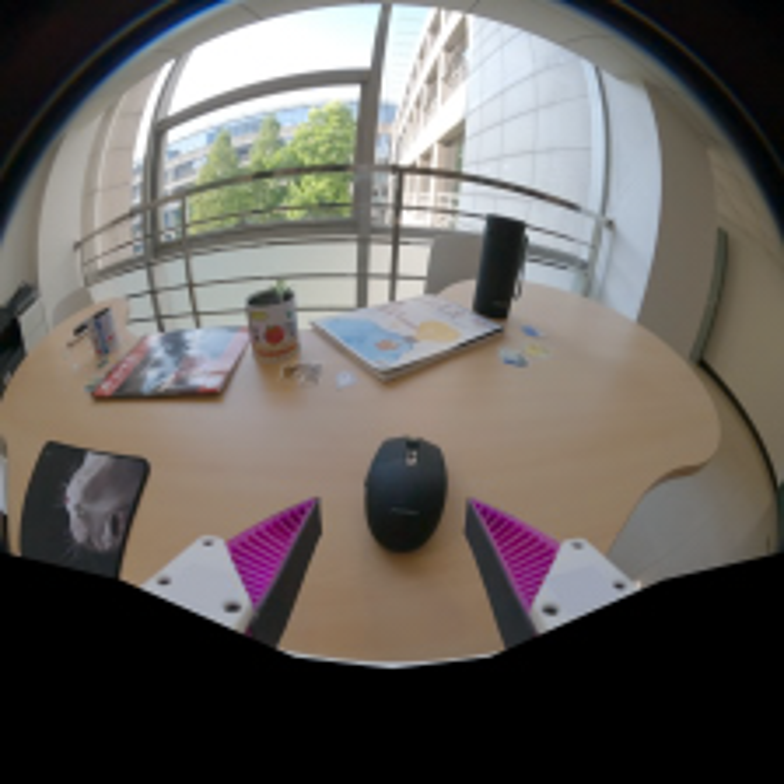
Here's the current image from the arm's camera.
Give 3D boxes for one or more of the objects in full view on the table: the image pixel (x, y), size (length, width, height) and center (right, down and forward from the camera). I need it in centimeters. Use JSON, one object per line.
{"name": "black computer mouse", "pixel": [404, 484], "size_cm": [9.2, 6.0, 4.0], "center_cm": [1.0, 7.9, 23.1]}

